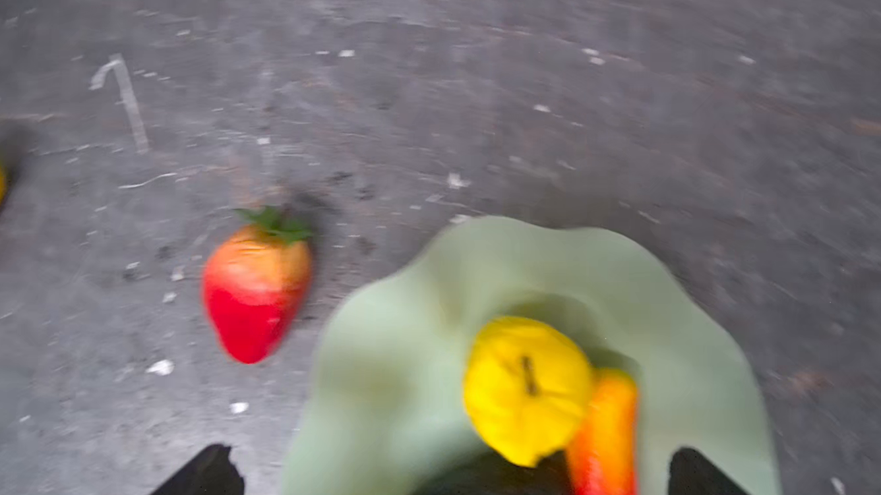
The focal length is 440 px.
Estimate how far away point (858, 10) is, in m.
0.32
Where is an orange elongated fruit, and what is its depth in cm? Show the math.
Location: (602, 448)
Edge pixels: (566, 453), (634, 454)
Apparent size = sqrt((634 - 566)^2 + (454 - 453)^2) = 68 px
Real size: about 3.2 cm
Distance from the camera = focal length * real size / apparent size = 440 * 3.2 / 68 = 20.7 cm
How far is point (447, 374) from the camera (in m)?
0.25
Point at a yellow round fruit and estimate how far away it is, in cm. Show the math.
Location: (527, 376)
Edge pixels: (465, 376), (586, 409)
Apparent size = sqrt((586 - 465)^2 + (409 - 376)^2) = 125 px
Real size: about 5.7 cm
Distance from the camera = focal length * real size / apparent size = 440 * 5.7 / 125 = 20.1 cm
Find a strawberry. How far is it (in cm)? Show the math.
Location: (254, 283)
Edge pixels: (210, 257), (298, 308)
Apparent size = sqrt((298 - 210)^2 + (308 - 257)^2) = 102 px
Real size: about 5.1 cm
Distance from the camera = focal length * real size / apparent size = 440 * 5.1 / 102 = 22.0 cm
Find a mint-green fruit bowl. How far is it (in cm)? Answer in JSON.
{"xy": [386, 432], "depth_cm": 23.7}
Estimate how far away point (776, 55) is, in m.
0.31
